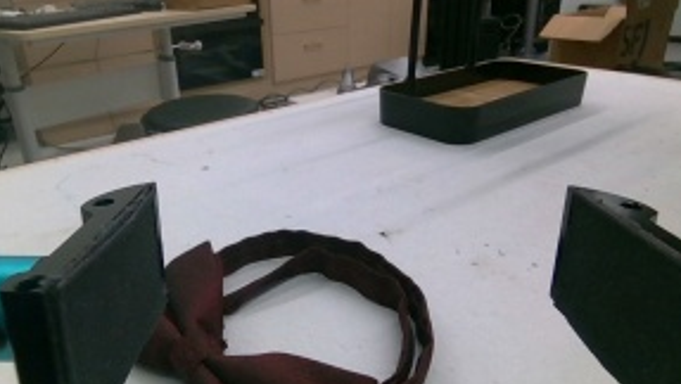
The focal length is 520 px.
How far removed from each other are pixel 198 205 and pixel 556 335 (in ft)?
0.680

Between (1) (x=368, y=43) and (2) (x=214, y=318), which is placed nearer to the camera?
(2) (x=214, y=318)

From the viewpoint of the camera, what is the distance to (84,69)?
5.846 feet

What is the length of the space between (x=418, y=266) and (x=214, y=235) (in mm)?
110

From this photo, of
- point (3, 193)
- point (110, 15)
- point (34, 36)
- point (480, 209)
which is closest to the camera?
point (480, 209)

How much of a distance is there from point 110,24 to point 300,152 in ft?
3.834

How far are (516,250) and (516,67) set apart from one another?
0.351 m

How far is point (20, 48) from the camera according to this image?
1.524 metres

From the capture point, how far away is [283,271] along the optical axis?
235mm

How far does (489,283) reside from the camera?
0.237 metres

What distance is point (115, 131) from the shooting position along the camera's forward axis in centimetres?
233.6

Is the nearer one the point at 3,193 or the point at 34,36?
the point at 3,193

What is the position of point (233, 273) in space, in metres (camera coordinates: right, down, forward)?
(-0.051, 0.039, 0.241)

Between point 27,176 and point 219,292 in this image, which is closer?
point 219,292

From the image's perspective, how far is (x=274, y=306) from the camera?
0.722ft

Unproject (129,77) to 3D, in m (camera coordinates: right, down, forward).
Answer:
(-0.802, -0.437, 1.904)

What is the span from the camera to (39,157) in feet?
5.366

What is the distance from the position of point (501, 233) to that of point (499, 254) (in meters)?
0.023

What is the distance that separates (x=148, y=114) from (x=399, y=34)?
249.8 cm

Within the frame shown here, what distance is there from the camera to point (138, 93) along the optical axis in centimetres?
196.1

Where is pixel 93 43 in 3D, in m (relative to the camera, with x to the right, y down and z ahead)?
(-0.908, -0.546, 1.834)

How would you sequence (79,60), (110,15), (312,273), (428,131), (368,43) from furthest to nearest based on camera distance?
(368,43) → (79,60) → (110,15) → (428,131) → (312,273)

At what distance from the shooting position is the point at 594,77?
612 millimetres
